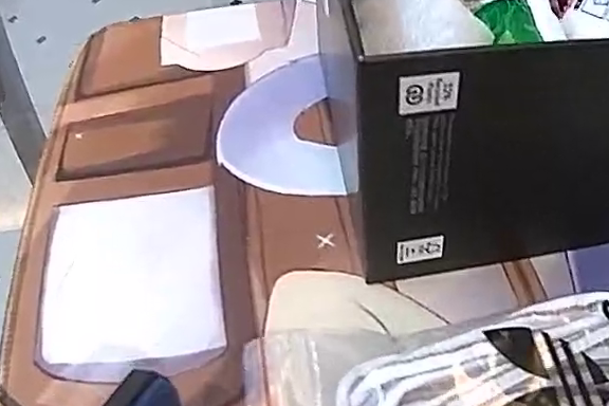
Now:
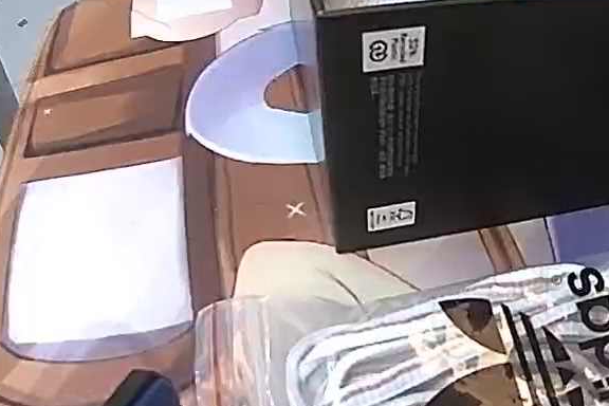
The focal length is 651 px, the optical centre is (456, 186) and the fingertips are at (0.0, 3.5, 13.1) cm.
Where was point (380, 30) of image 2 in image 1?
[416, 74]
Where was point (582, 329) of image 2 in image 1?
out of view
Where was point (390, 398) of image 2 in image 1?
out of view
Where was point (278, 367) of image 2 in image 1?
[329, 397]
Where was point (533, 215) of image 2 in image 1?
[554, 249]
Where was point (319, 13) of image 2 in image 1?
[360, 58]
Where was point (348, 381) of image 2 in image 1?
out of view
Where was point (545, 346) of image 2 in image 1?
[584, 369]
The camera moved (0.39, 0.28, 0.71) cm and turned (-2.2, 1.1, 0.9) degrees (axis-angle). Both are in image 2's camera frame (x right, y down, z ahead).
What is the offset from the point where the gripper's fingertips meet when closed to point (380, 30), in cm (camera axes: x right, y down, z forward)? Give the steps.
Match in image 1: (416, 74)
Lens distortion: too large to triangulate
Depth by eye ≈ 12.5 cm
Right of the camera = (x − centre x) × depth / focal length = (380 − 456) × 12.5 / 651 = -1.5 cm
Down from the camera = (y − centre y) × depth / focal length = (30 − 186) × 12.5 / 651 = -3.0 cm
From the fingertips = (right, down, depth) − fingertips = (-1.5, -3.0, 12.5) − (0.0, 3.5, 13.1) = (-1.5, -6.5, -0.6) cm
Would closing now pinch that exact spot? no
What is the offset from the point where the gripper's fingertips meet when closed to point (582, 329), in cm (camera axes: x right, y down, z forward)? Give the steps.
Match in image 1: out of view, so can't triangulate
Depth by eye ≈ 13.4 cm
Right of the camera = (x − centre x) × depth / focal length = (582 − 456) × 13.4 / 651 = 2.6 cm
Down from the camera = (y − centre y) × depth / focal length = (329 − 186) × 13.4 / 651 = 2.9 cm
From the fingertips = (right, down, depth) − fingertips = (2.6, 2.9, 13.4) − (0.0, 3.5, 13.1) = (2.6, -0.6, 0.3) cm
Would closing now pinch that exact spot? maybe
